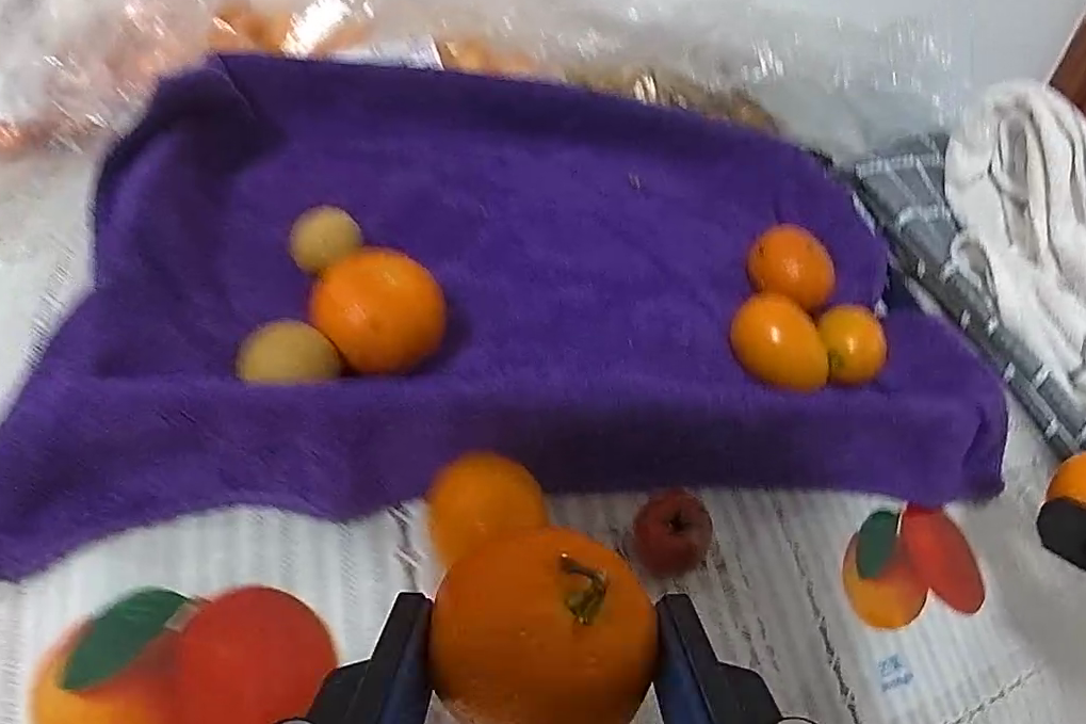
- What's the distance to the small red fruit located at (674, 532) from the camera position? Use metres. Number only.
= 0.178
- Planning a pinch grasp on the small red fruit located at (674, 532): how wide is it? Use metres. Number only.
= 0.023
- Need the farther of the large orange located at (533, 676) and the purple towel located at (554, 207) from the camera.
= purple towel
